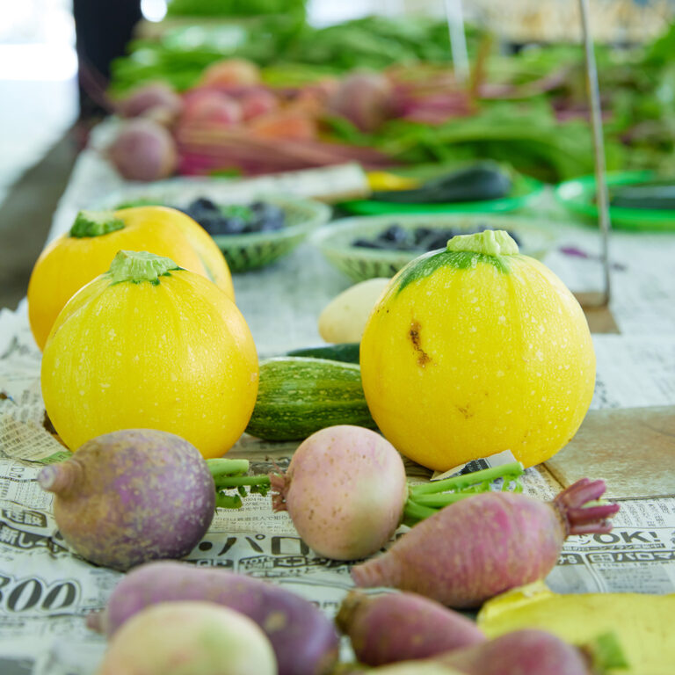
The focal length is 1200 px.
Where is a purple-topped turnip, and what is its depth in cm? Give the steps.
Pixel: (133, 497)
Endpoints: (54, 501), (214, 494)
Span in the image = sqrt((214 - 54)**2 + (501 - 494)**2) = 160 px
True span ~ 7.9 cm
Distance from the camera = focal length * true span / span in the image = 1200 * 7.9 / 160 = 59.2 cm
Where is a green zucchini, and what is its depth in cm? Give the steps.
Pixel: (455, 186)
Endpoints: (373, 199), (510, 179)
Span in the image = sqrt((510 - 373)**2 + (199 - 179)**2) = 138 px
True span ~ 13.9 cm
Distance from the camera = focal length * true span / span in the image = 1200 * 13.9 / 138 = 120.9 cm
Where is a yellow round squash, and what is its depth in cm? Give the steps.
Pixel: (476, 357)
Endpoints: (360, 357), (594, 355)
Span in the image = sqrt((594 - 360)**2 + (357 - 355)**2) = 234 px
True span ~ 12.9 cm
Distance from the camera = focal length * true span / span in the image = 1200 * 12.9 / 234 = 66.2 cm
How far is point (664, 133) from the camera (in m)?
1.423
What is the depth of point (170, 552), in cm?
59.8
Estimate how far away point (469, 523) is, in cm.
57.6
